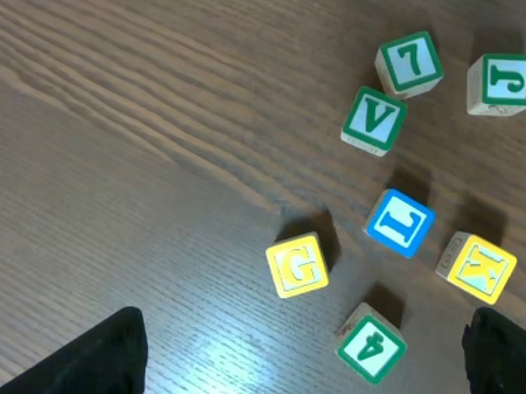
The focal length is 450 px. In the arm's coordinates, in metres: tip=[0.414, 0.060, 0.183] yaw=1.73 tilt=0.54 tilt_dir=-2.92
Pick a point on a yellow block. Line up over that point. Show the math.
Yellow block: pixel (296, 264)
Spot straight below the gripper: (309, 259)
Error right in the image ≈ -0.008 m
Error up in the image ≈ -0.003 m
Image right, in the arm's axes = (cos(yaw), sin(yaw)) = (cos(1.73), sin(1.73)) = (-0.159, 0.987)
Image up, in the arm's axes = (-sin(yaw), cos(yaw)) = (-0.987, -0.159)
Move = error right × image right + error up × image up = -0.008 × (-0.159, 0.987) + (-0.003) × (-0.987, -0.159) = (0.004, -0.007) m
Goal = tip + move = (0.414, 0.060) + (0.004, -0.007) = (0.418, 0.053) m
Length of the move = √(0.004² + (-0.007)²) = 0.008 m
Lined up already (within 0.02 m)? 0.008 < 0.02, so yes
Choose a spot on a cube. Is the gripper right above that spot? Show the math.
Cube: pixel (406, 60)
Spot straight below the gripper: (309, 259)
Error right in the image ≈ 0.055 m
Error up in the image ≈ 0.116 m
Image right, in the arm's axes = (cos(yaw), sin(yaw)) = (cos(1.73), sin(1.73)) = (-0.159, 0.987)
Image up, in the arm's axes = (-sin(yaw), cos(yaw)) = (-0.987, -0.159)
Move = error right × image right + error up × image up = 0.055 × (-0.159, 0.987) + 0.116 × (-0.987, -0.159) = (-0.123, 0.036) m
Goal = tip + move = (0.414, 0.060) + (-0.123, 0.036) = (0.291, 0.096) m
Length of the move = √((-0.123)² + 0.036²) = 0.128 m
Lined up (within 0.02 m)? 0.128 ≥ 0.02, so no
